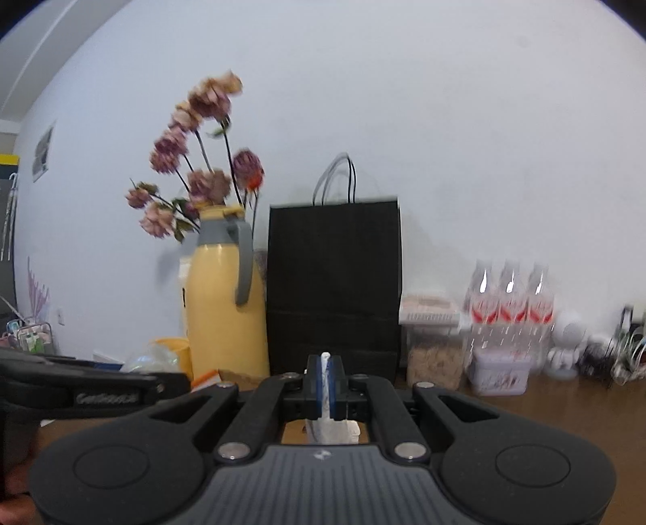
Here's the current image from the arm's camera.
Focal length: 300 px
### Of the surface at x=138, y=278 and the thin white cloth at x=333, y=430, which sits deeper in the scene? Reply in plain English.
Out of the surface at x=138, y=278 and the thin white cloth at x=333, y=430, the one further from the camera is the surface at x=138, y=278.

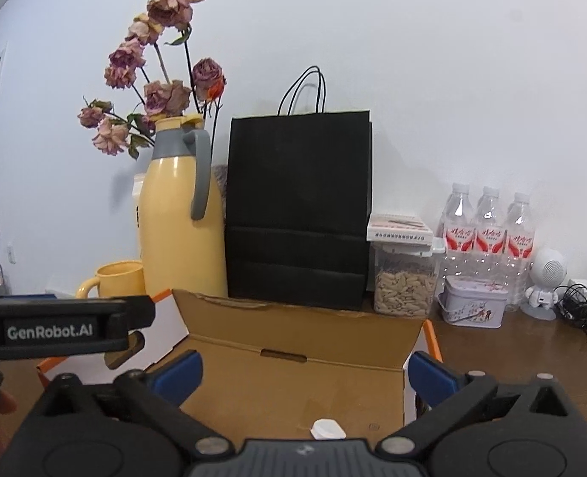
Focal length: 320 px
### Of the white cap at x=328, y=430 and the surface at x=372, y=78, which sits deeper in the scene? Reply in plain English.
Out of the white cap at x=328, y=430 and the surface at x=372, y=78, the one further from the camera is the surface at x=372, y=78.

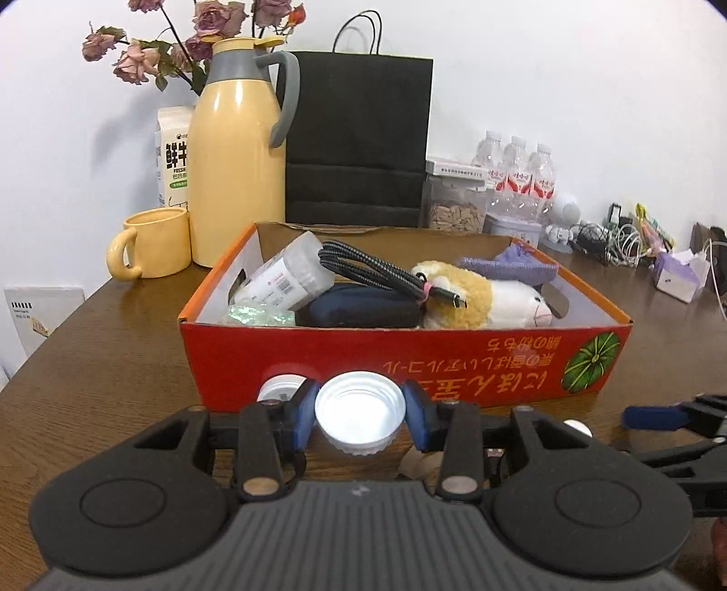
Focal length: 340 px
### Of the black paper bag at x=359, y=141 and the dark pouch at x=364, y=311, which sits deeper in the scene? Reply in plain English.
Out of the black paper bag at x=359, y=141 and the dark pouch at x=364, y=311, the one further from the camera is the black paper bag.

